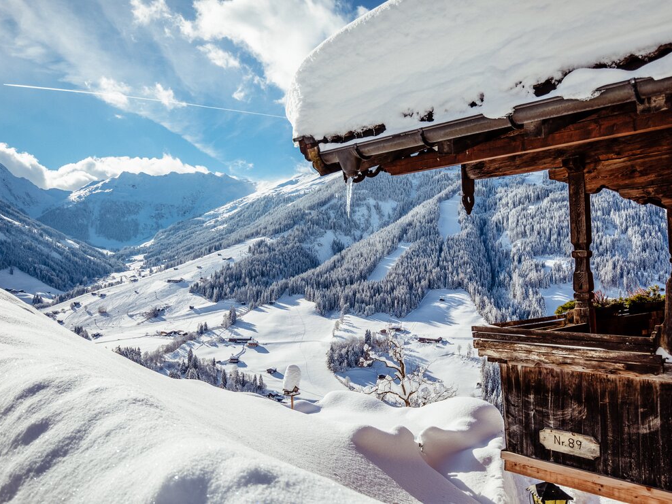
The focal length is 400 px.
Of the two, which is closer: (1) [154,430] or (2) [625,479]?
(1) [154,430]

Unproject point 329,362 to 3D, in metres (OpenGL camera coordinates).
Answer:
(-1.21, -20.47, -73.69)

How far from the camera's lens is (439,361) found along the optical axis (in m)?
76.3

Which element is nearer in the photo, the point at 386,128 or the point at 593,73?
the point at 593,73

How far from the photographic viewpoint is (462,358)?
76.5 m

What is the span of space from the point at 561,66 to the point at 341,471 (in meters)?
5.47

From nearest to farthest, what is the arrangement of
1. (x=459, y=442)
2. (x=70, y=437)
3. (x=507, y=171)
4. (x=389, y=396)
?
(x=70, y=437), (x=507, y=171), (x=459, y=442), (x=389, y=396)

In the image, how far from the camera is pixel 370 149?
11.7ft

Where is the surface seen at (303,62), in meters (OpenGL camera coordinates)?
(-0.30, 1.76, -3.71)

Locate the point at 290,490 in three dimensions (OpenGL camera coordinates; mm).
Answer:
(-230, -1210, -2020)

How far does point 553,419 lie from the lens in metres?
3.98

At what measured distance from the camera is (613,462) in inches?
145

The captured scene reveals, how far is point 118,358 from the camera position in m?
6.48

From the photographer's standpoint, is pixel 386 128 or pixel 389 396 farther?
pixel 389 396

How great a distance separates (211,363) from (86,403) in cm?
7138

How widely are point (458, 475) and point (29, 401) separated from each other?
902cm

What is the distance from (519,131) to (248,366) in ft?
243

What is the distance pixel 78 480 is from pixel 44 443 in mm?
461

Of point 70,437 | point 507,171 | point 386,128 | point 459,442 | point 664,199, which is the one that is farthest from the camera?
point 459,442

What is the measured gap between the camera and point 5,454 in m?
2.51

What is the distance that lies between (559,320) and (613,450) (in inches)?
51.2

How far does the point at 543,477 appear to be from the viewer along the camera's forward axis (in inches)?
160

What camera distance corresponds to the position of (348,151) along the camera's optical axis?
3.64m
